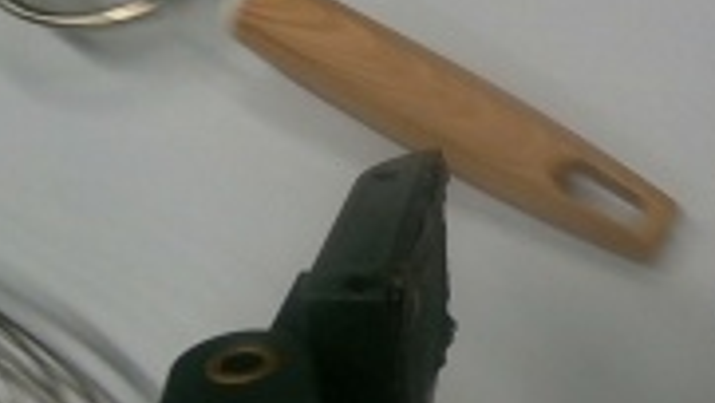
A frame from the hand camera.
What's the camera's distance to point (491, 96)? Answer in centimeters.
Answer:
20cm, roughly.
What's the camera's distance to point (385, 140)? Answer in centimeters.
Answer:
23cm, roughly.
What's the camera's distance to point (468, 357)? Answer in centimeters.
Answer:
19cm, roughly.
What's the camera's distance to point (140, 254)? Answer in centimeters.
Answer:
22cm, roughly.
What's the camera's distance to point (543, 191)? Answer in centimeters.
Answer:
19cm, roughly.
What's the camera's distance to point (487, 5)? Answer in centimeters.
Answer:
24cm, roughly.
